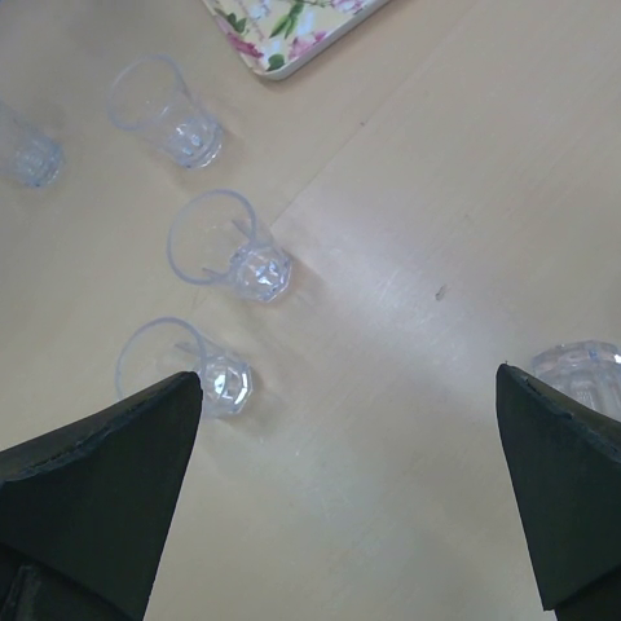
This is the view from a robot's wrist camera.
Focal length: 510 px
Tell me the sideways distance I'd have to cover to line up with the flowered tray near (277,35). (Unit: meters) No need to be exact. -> 0.07 to the left
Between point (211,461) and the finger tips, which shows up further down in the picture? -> point (211,461)
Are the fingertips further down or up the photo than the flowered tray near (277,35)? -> down
